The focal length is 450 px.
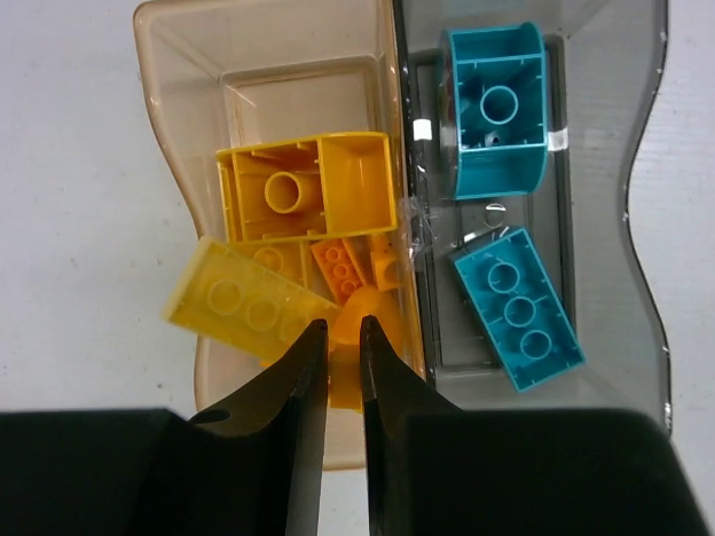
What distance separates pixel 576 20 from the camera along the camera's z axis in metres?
0.191

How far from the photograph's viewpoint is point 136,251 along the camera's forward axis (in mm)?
217

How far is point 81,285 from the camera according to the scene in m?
0.221

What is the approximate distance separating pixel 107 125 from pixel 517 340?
20.8 cm

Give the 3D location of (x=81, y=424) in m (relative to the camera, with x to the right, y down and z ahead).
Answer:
(-0.021, 0.012, 0.034)

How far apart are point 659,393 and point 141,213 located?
0.261m

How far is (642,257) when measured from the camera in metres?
0.204

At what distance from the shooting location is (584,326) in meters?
0.210

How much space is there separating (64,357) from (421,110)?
0.694ft

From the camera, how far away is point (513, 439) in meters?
0.033

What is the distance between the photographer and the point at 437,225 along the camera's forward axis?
206 mm

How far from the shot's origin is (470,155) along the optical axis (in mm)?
159

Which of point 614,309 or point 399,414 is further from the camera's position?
point 614,309

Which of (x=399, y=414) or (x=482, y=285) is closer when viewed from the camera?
(x=399, y=414)

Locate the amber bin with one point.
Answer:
(165, 60)

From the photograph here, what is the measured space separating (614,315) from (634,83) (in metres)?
0.104

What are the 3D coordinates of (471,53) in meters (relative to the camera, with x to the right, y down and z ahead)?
(0.042, -0.079, 0.165)

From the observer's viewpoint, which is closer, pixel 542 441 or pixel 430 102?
pixel 542 441
